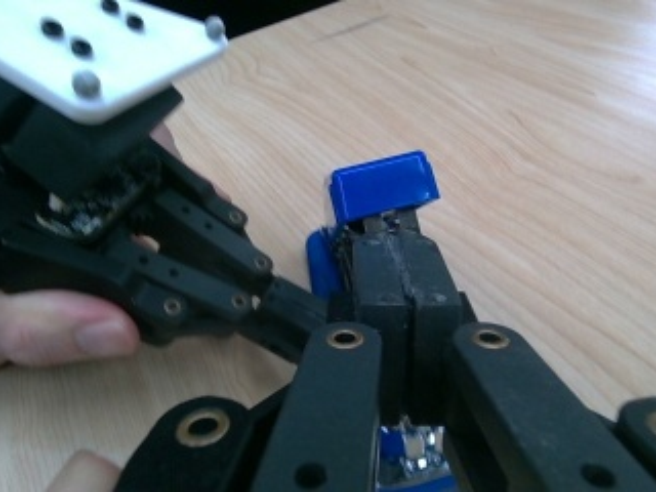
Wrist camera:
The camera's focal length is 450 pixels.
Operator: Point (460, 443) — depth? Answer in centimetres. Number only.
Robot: 6.8
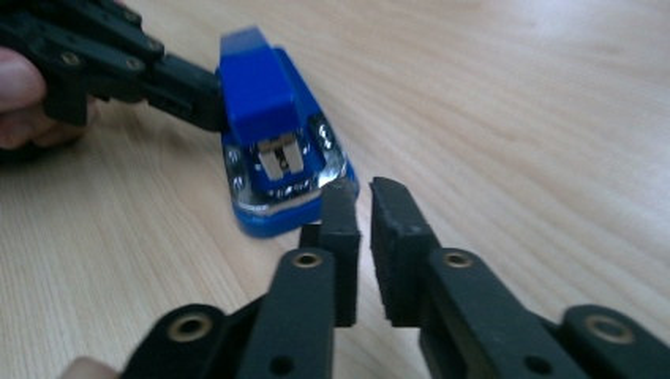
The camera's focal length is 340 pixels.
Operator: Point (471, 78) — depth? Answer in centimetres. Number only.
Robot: 19.7
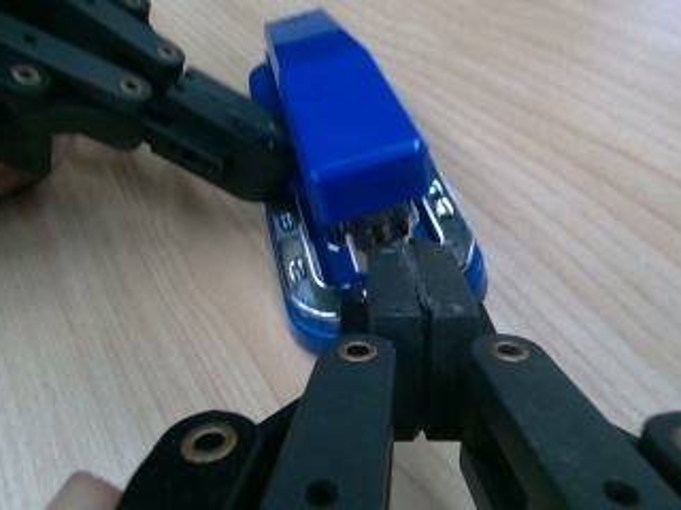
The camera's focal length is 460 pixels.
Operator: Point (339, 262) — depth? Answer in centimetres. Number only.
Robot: 11.4
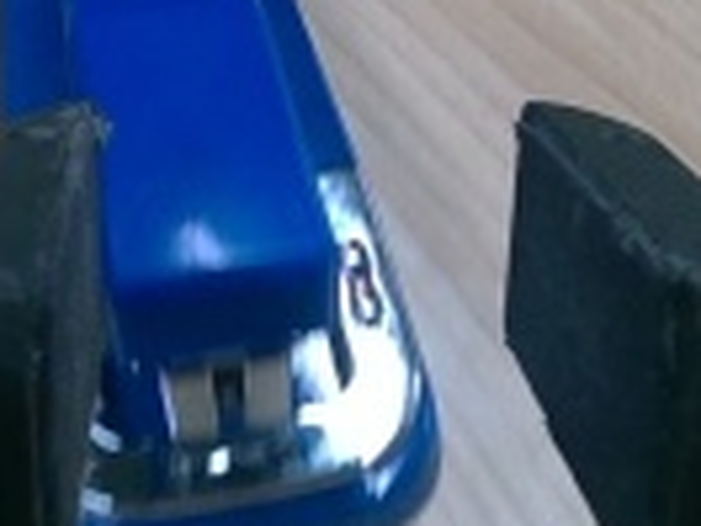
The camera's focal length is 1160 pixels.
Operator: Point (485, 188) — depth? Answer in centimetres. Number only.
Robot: 19.3
